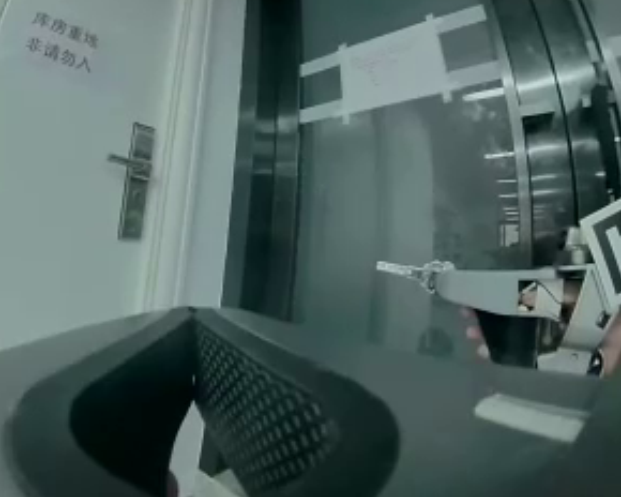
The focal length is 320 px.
Of the point at [28, 50] and the point at [198, 31], the shallower in depth is the point at [28, 50].
The z-distance from the camera to the point at [356, 315] is 1004 millimeters.
Compared with the point at [101, 176], the point at [386, 217] is farther from the lens by 264 millimeters.
From the viewpoint of this photo, the point at [140, 303] is 844 millimeters away.
